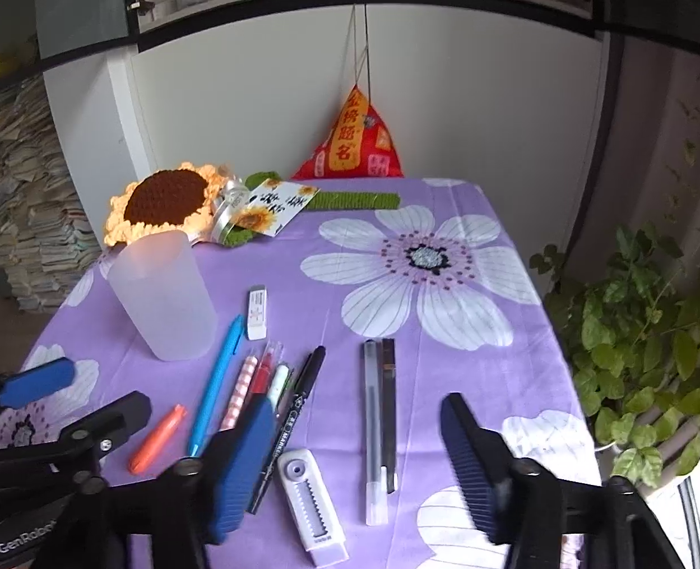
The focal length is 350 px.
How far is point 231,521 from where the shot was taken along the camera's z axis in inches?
2.62

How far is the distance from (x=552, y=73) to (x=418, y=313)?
0.657 meters

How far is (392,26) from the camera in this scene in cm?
53.1

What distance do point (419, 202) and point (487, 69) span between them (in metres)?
0.388

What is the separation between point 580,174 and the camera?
68.9 cm

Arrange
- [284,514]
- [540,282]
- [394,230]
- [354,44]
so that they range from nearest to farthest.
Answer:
[284,514] → [394,230] → [354,44] → [540,282]

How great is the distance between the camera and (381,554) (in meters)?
0.156

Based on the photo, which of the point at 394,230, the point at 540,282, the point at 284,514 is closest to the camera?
the point at 284,514

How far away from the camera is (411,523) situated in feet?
0.556

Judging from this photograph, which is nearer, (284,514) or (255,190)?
(284,514)

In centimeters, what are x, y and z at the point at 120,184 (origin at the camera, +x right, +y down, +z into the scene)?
(-56.3, -25.7, 69.0)

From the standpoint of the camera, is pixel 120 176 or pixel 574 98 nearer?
pixel 574 98

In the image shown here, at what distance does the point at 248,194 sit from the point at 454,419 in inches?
15.54

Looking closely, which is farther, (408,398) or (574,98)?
(574,98)

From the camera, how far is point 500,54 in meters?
0.542

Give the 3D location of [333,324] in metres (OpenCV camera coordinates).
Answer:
(-0.014, 0.035, 0.305)

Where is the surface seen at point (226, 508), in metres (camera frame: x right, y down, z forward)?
(-0.030, 0.053, 0.066)

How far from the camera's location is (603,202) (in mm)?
686

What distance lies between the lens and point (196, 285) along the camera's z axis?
265 mm

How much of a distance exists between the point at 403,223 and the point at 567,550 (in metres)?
0.383

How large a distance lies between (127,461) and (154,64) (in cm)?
77.4

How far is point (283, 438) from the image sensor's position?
8.46 inches

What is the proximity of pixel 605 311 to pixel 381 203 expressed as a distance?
0.372 metres
